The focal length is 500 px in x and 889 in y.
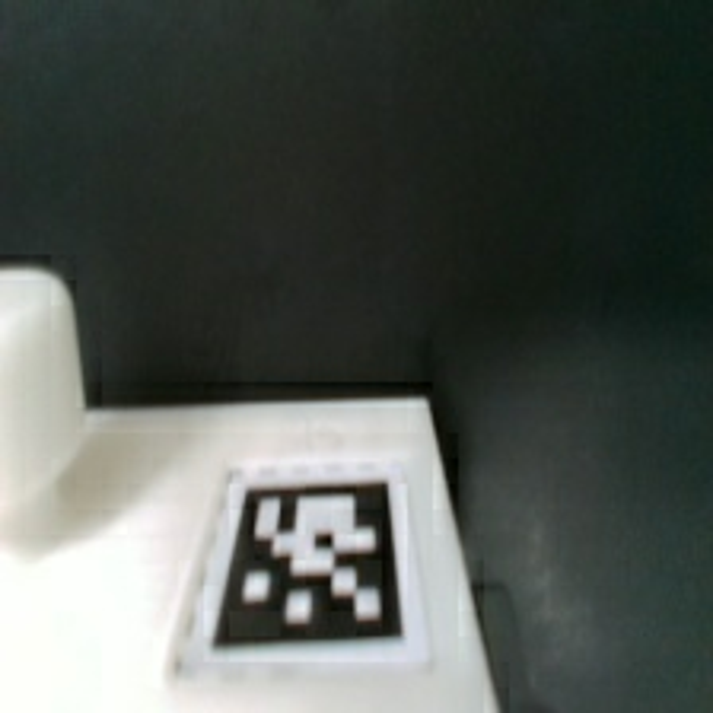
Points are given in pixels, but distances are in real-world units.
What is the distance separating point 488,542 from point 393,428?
0.026 metres

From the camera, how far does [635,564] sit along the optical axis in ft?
0.311

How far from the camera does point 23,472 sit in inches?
2.49

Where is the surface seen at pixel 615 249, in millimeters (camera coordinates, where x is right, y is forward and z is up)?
(42, 83, 9)

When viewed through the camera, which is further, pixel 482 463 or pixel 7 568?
pixel 482 463

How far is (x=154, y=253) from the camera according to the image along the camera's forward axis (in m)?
0.081

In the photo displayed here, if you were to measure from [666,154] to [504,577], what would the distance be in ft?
0.161

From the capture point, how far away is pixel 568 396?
0.288 feet

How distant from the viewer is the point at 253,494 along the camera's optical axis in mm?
69

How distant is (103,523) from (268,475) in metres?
0.022

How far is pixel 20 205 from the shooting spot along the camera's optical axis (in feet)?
0.260

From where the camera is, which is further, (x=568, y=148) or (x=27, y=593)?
(x=568, y=148)

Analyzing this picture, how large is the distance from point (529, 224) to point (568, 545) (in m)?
0.036

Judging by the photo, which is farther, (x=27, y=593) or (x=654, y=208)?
(x=654, y=208)

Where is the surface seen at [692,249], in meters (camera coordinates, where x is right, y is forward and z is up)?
(0.055, 0.084, 0.009)

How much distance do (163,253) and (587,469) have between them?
0.076m

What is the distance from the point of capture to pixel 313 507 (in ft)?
0.221

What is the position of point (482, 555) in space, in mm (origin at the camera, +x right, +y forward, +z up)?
(22, 93, -21)

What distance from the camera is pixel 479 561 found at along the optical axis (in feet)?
0.307

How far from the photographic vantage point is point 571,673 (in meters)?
0.099
